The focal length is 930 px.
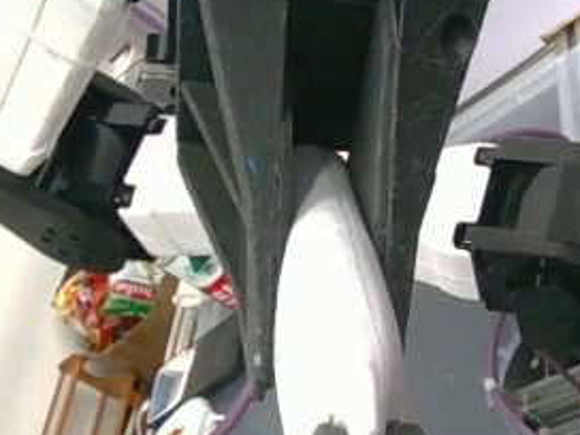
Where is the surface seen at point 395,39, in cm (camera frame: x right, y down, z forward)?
(2.2, -3.6, 19.4)

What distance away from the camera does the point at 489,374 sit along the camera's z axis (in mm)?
583

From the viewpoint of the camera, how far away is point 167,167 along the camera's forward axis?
0.51m

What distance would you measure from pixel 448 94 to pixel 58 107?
281 mm

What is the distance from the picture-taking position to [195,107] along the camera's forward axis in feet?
0.74

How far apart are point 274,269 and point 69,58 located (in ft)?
0.79

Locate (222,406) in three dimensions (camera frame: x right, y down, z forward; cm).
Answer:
(-6.0, 17.2, 83.7)

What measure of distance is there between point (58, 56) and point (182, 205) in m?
0.12

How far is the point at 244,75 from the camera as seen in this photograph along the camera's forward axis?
18.8cm

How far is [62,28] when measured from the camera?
384 mm

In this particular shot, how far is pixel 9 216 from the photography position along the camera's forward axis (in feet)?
1.68

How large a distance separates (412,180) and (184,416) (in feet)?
2.30

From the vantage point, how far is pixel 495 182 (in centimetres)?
44.4

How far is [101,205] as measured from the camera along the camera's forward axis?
1.655 ft

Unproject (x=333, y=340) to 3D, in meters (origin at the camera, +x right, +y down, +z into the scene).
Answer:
(0.008, 0.021, 0.155)

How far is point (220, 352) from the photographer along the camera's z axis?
87.8cm
